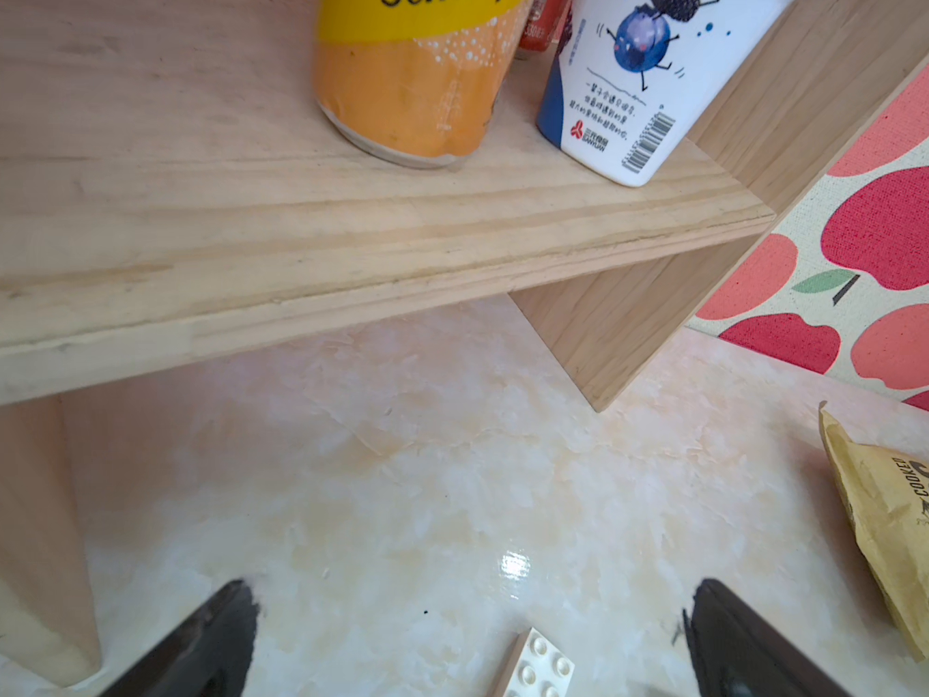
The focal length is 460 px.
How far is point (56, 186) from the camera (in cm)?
10.7
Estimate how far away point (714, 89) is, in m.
0.190
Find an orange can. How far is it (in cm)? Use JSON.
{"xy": [423, 3], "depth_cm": 12.3}
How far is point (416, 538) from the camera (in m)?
0.302
